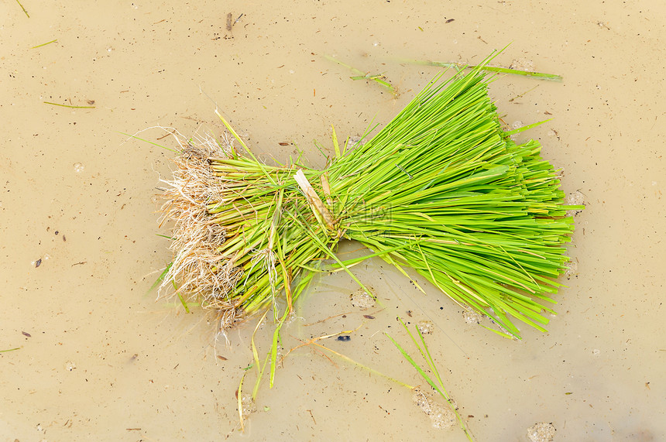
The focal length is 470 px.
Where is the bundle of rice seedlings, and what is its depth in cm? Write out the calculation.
Location: (380, 206)
Edge pixels: (166, 218), (569, 206)
Size in pixels = sqrt((569 - 166)^2 + (218 - 206)^2) = 403 px
True size ≈ 33.0 cm
Depth = focal length * true size / size in pixels = 470 * 33.0 / 403 = 38.5 cm
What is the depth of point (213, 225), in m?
0.391
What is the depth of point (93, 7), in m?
0.466
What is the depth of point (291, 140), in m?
0.451
